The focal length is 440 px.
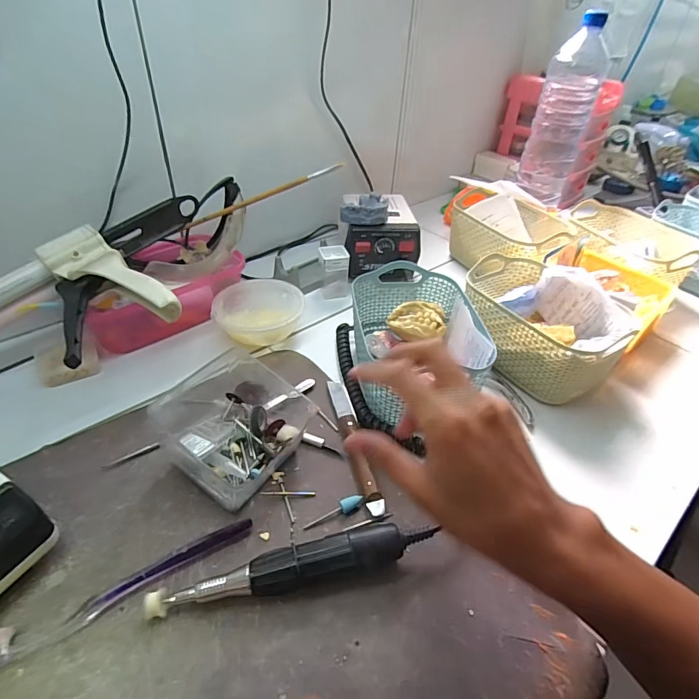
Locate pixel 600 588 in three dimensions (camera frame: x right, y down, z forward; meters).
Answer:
(0.138, 0.131, 0.240)

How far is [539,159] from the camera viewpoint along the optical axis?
72.2 centimetres

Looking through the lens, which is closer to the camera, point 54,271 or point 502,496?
point 502,496

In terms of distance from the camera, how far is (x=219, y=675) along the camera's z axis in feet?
0.863

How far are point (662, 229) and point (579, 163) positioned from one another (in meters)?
0.257

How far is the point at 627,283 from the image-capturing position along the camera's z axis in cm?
56.2

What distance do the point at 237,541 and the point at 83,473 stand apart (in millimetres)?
147

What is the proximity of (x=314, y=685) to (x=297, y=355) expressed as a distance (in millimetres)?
300

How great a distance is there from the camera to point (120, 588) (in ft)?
0.952

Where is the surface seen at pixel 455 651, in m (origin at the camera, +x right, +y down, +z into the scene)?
(0.068, 0.193, 0.278)

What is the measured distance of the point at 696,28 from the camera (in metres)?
1.391

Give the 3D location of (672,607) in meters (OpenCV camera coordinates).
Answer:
(0.180, 0.144, 0.243)

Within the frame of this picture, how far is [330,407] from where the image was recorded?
0.429 meters

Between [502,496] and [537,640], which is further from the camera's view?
[537,640]

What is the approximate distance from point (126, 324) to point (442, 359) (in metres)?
0.360

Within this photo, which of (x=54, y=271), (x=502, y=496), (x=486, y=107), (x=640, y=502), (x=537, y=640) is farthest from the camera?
(x=486, y=107)

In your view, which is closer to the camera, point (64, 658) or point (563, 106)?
point (64, 658)

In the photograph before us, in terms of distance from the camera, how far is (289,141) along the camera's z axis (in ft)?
2.404

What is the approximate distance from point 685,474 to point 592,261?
307 millimetres

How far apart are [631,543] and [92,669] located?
39.0 cm

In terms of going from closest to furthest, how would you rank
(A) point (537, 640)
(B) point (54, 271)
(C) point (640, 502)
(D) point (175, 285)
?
1. (A) point (537, 640)
2. (C) point (640, 502)
3. (B) point (54, 271)
4. (D) point (175, 285)

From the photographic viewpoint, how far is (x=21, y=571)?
0.283 metres

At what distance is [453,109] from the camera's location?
0.904m
